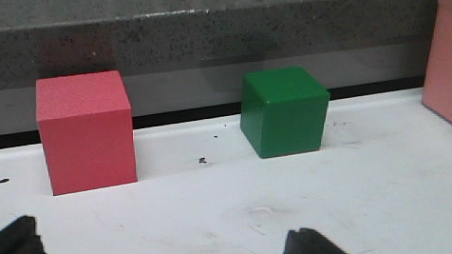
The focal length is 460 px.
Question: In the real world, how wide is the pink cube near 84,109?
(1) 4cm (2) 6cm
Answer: 2

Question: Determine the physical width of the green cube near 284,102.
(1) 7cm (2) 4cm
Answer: 1

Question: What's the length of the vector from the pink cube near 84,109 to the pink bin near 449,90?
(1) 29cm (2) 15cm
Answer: 1

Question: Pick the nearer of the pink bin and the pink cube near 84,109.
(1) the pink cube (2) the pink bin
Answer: 1

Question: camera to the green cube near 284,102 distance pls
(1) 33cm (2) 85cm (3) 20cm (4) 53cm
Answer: 1

